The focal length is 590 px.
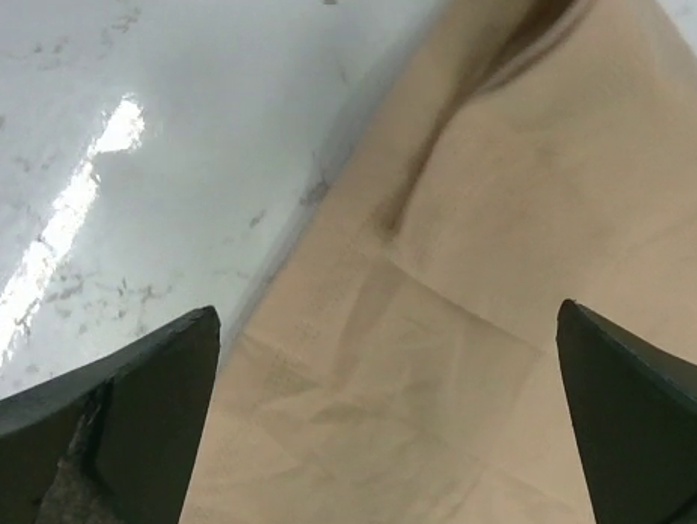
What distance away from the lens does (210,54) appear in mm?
180

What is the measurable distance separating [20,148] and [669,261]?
0.24 meters

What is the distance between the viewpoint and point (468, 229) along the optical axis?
212mm

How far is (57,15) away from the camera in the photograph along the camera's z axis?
0.555 feet

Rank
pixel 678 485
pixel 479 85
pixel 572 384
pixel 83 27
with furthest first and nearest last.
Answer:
1. pixel 479 85
2. pixel 83 27
3. pixel 572 384
4. pixel 678 485

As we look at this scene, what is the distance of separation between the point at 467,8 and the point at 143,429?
0.16m

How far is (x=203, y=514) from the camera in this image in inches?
8.43

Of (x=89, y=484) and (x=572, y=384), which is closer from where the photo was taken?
(x=89, y=484)

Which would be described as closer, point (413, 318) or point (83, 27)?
point (83, 27)

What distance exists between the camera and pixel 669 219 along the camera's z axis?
230 millimetres

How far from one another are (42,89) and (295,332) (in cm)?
10.6

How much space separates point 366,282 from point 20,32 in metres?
0.13

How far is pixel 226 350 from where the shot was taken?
0.664 ft

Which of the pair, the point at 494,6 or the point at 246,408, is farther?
the point at 246,408

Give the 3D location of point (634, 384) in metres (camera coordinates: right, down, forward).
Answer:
(0.050, 0.022, 0.100)

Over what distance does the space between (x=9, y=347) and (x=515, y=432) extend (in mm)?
184

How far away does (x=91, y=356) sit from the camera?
0.19 meters

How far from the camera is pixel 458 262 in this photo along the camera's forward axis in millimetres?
214

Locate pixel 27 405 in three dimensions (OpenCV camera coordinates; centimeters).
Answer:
(-4.7, 2.1, 9.0)

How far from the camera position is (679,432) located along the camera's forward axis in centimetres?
8.4

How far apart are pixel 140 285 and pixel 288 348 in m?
0.05

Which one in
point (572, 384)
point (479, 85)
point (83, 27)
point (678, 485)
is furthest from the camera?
point (479, 85)

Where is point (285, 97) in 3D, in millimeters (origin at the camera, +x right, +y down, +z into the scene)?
(-20, -52, 188)
